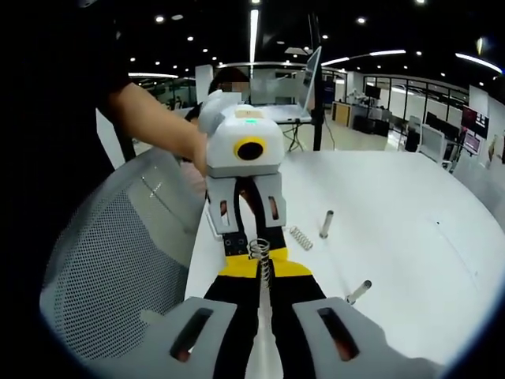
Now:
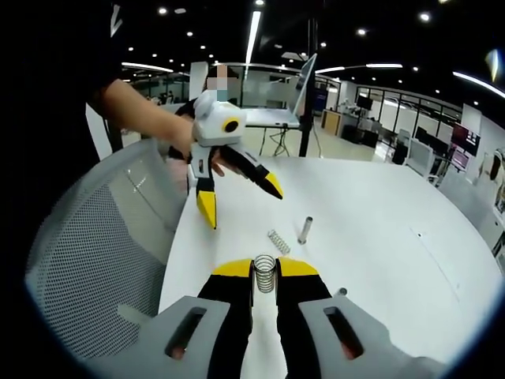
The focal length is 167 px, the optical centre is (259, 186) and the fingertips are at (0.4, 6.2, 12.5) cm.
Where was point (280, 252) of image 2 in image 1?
[302, 247]
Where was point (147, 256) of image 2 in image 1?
[169, 259]
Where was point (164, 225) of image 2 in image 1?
[184, 228]
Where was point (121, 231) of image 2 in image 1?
[140, 236]
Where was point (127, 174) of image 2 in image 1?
[143, 180]
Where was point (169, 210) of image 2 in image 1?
[188, 213]
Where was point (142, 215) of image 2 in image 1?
[161, 219]
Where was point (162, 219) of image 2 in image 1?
[181, 223]
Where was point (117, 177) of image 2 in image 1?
[134, 183]
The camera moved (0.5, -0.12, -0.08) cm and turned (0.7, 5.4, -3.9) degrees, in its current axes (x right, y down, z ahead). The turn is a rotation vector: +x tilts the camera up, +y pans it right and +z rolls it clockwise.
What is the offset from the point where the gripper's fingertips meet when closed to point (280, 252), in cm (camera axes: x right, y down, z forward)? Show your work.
Same point in image 1: (302, 247)
Lens distortion: small
With the camera's turn undone = (302, 247) rotated by (-0.7, -5.4, 3.9) degrees = (282, 250)
Parallax in x = 282 − 280 = 2 px, too small to triangulate
Estimated depth ≈ 27.0 cm
Right of the camera ≈ 3.6 cm
Down from the camera ≈ 11.3 cm
From the fingertips = (right, down, depth) − fingertips = (3.6, 11.3, 27.0) − (0.4, 6.2, 12.5) = (3.2, 5.1, 14.5) cm
Would closing now pinch that exact spot? no
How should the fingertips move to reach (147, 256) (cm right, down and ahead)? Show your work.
Same point in image 1: (169, 259)
Lens distortion: too large to triangulate
Estimated depth ≈ 20.9 cm
Right of the camera ≈ -18.0 cm
Down from the camera ≈ 11.3 cm
From the fingertips = (right, down, depth) − fingertips = (-18.0, 11.3, 20.9) − (0.4, 6.2, 12.5) = (-18.4, 5.1, 8.4) cm
Would closing now pinch that exact spot? no
